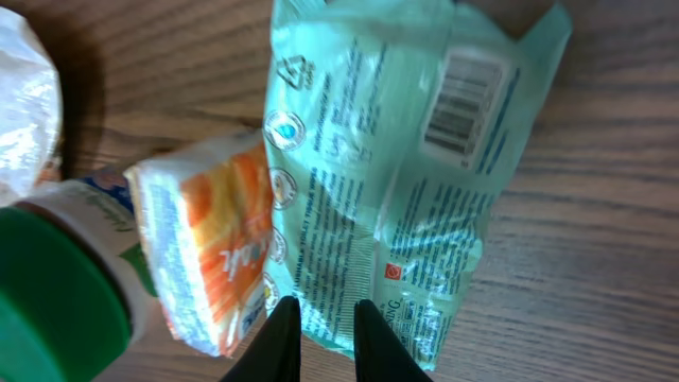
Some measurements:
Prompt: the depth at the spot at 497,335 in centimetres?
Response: 13.8 centimeters

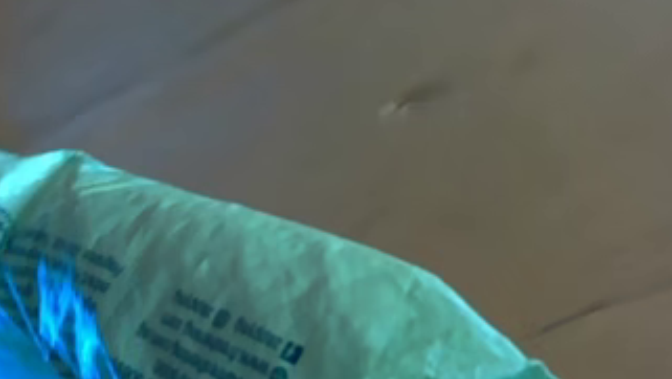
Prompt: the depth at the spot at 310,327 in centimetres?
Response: 7.1 centimeters

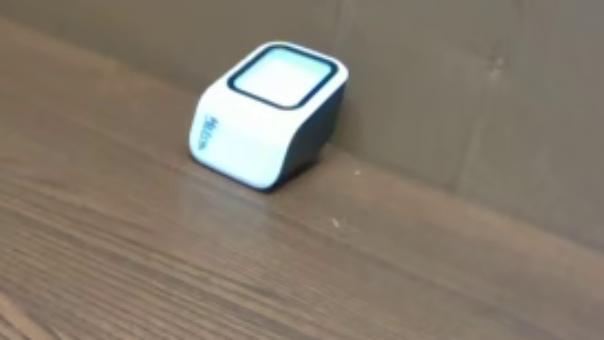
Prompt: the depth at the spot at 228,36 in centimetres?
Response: 73.9 centimeters

